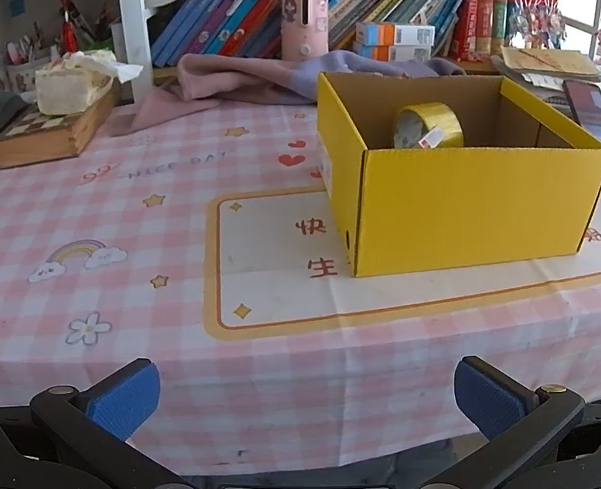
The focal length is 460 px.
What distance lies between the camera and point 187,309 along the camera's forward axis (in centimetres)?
36.1

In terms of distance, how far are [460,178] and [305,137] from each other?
0.33m

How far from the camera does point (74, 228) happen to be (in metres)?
0.46

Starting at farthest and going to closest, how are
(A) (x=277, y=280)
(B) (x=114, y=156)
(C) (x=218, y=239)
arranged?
1. (B) (x=114, y=156)
2. (C) (x=218, y=239)
3. (A) (x=277, y=280)

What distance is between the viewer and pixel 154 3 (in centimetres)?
71.3

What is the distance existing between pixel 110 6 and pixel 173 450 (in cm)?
94.1

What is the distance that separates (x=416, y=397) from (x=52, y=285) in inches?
13.65

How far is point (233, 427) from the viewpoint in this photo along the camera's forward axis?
14.53 inches

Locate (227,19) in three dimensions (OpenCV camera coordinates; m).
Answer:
(-0.141, -0.430, 0.791)

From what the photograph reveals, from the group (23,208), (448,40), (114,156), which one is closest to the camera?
(23,208)

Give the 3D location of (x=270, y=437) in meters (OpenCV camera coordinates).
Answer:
(-0.027, 0.174, 0.385)

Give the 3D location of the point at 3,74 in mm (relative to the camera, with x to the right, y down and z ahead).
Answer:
(-686, -393, 837)

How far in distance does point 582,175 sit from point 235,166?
394 millimetres

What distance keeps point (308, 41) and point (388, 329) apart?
592 millimetres

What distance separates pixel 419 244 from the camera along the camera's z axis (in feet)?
1.22

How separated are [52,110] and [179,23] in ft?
1.05

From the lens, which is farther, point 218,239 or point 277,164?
point 277,164

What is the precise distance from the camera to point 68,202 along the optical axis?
0.50 metres

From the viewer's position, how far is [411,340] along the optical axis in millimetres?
332

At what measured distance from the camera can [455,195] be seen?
344 mm

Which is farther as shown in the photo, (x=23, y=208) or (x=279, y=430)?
(x=23, y=208)

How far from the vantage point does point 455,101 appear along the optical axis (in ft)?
1.70

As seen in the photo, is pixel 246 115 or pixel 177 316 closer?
pixel 177 316
